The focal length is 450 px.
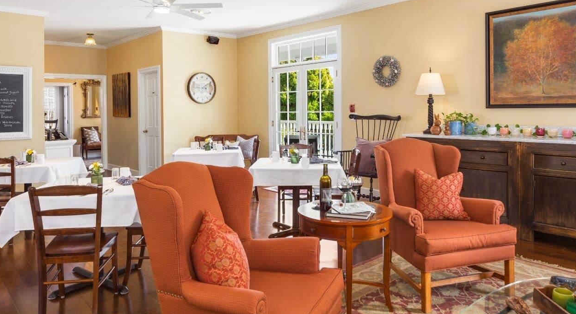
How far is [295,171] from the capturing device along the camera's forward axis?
414cm

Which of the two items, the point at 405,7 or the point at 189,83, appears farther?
the point at 189,83

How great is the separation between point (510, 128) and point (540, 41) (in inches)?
37.2

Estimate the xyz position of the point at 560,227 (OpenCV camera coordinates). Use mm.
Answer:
(2483, 646, 4179)

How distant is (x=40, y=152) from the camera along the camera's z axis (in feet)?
21.2

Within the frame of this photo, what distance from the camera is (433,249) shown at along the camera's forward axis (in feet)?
9.21

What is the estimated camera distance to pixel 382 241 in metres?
4.52

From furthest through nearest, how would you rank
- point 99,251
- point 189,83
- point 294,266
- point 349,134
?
point 189,83 → point 349,134 → point 99,251 → point 294,266

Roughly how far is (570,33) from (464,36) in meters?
1.12

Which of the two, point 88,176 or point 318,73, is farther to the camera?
point 318,73

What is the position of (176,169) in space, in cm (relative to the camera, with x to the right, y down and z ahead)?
(-54, 6, 217)

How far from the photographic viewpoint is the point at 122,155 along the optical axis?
30.6 ft

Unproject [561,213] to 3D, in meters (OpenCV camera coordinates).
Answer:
(2.48, 0.51, 4.17)

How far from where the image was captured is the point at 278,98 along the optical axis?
311 inches

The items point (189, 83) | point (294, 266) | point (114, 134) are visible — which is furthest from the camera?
point (114, 134)

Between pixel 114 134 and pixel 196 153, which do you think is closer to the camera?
pixel 196 153

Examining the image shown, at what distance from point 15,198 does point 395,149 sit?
2.69 meters

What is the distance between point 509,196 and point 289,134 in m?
4.05

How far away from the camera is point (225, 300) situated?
172 centimetres

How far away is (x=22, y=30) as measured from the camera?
628 cm

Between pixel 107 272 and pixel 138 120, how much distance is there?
5.59m

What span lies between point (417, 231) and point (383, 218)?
39cm

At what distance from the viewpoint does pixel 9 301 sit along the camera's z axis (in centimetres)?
300
